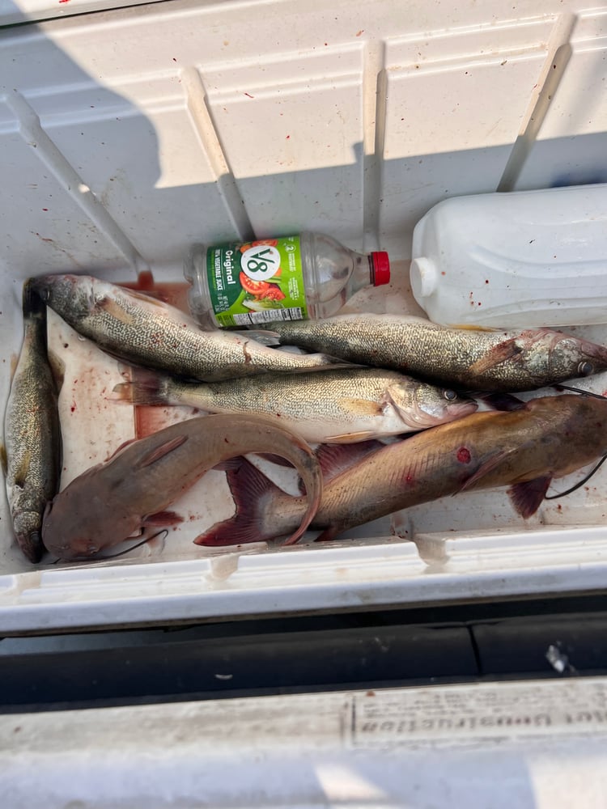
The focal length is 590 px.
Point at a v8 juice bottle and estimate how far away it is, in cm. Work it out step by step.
Location: (278, 280)
Edges: (190, 290), (389, 267)
Span in pixels = sqrt((389 - 190)^2 + (290 - 267)^2) = 200 px
Physical span ≈ 22.3 cm
Distance from the camera = focal length * physical span / span in pixels = 590 * 22.3 / 200 = 65.8 cm
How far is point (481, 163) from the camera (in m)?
0.591
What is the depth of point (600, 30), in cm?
47.4
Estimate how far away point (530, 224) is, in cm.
60.6
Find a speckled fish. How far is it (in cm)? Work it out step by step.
Location: (313, 400)
Edges: (114, 390), (473, 409)
Span in pixels = sqrt((473 - 114)^2 + (409 - 390)^2) = 360 px
Physical span ≈ 41.2 cm
Distance from the camera = focal length * physical span / span in pixels = 590 * 41.2 / 360 = 67.5 cm
